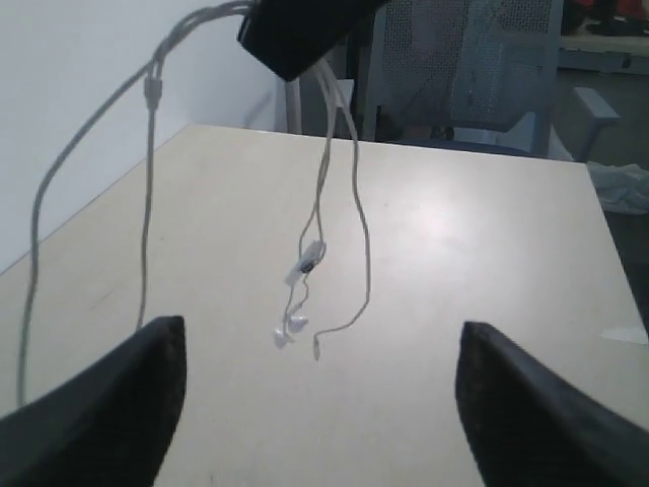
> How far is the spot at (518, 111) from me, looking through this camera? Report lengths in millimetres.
1448
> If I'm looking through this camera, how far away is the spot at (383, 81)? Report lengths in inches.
56.1
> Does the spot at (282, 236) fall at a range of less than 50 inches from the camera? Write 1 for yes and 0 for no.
1
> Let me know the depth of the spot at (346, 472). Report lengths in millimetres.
384
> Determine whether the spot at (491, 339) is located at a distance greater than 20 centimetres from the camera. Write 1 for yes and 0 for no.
0
